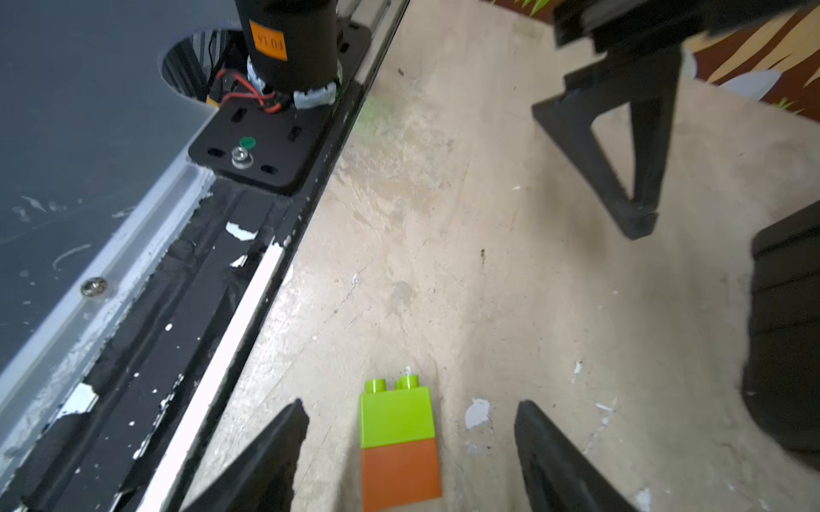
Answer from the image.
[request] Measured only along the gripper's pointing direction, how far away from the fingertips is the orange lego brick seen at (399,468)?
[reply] 0.7 cm
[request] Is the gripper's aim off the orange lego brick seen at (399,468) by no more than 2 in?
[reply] yes
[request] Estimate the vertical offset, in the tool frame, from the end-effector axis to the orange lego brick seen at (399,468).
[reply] down: 3.8 cm
